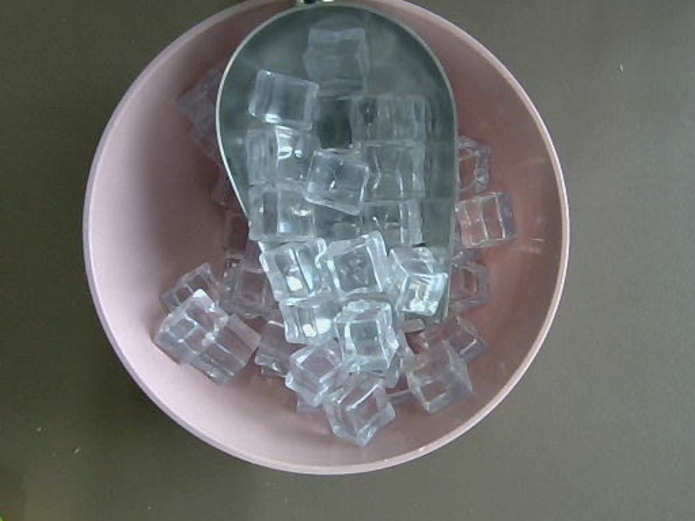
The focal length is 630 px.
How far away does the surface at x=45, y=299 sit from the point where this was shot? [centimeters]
I'd say 35.5 cm.

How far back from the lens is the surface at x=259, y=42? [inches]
Depth: 9.8 in.

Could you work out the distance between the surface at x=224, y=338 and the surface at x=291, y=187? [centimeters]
Just about 7.8 cm.

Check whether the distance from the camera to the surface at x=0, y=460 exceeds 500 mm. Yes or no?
no

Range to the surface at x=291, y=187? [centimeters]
About 26.7 cm from the camera.

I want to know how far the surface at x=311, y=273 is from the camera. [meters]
Depth: 0.266 m.

